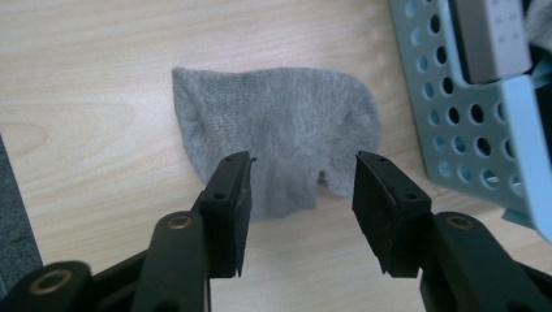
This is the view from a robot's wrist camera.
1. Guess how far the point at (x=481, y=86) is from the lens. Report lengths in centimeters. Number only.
12
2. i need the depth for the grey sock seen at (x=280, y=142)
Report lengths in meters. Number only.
0.16
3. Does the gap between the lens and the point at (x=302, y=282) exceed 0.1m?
Yes
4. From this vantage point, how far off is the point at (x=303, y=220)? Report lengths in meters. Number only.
0.17
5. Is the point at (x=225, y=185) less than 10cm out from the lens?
Yes
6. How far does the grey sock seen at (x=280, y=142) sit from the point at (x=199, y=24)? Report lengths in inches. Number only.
3
